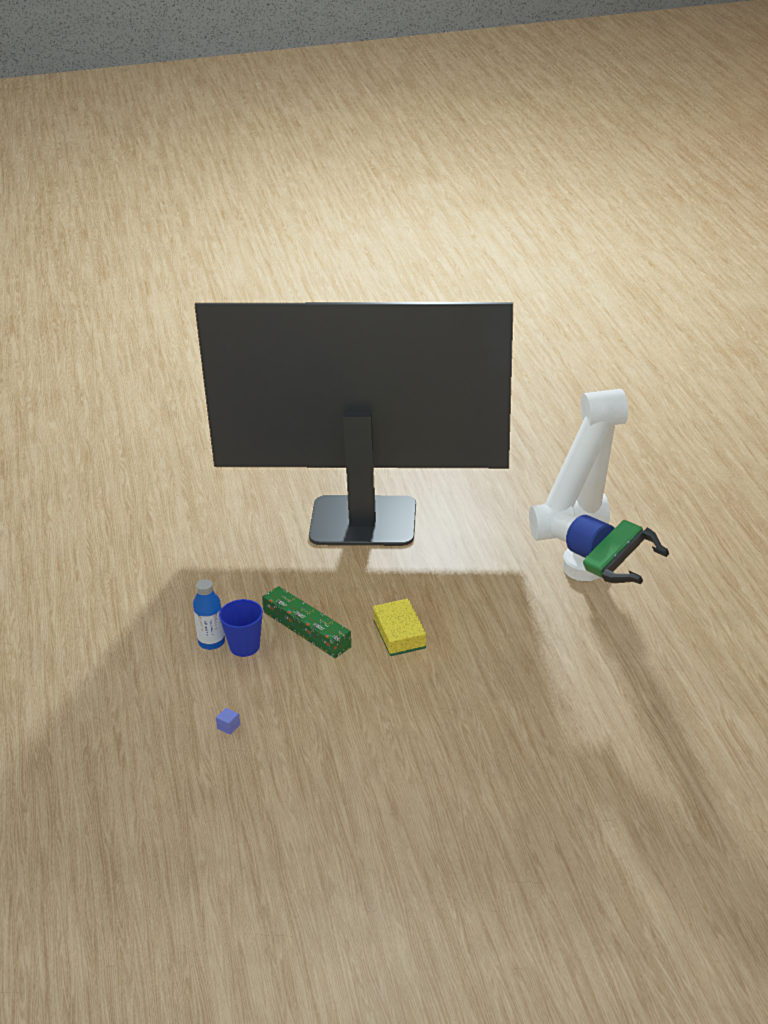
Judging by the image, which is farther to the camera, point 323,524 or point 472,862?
point 323,524

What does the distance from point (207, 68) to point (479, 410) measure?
10.142 feet

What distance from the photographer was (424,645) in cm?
264.0

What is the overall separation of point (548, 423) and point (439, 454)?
494 mm

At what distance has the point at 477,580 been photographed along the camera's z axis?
2.81 meters

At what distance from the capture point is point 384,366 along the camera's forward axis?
274.9 centimetres

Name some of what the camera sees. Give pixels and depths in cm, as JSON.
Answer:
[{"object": "cube", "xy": [228, 721], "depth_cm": 246.4}, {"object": "box", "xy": [307, 622], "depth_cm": 265.4}]

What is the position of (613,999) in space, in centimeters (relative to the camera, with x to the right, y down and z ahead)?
(33.0, 70.0, 202.4)

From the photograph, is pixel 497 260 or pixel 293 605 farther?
pixel 497 260

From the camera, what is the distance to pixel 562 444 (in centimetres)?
319.5

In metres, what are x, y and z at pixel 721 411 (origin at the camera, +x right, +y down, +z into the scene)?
(0.788, -0.235, 3.288)

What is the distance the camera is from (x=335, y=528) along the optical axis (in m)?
2.94

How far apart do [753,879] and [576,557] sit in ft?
2.60

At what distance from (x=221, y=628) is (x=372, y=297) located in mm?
1429

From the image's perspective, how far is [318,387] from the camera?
278.5 cm

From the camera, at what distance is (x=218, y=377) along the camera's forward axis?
9.134 feet

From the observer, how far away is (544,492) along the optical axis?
304.5 centimetres

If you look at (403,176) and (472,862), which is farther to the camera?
(403,176)
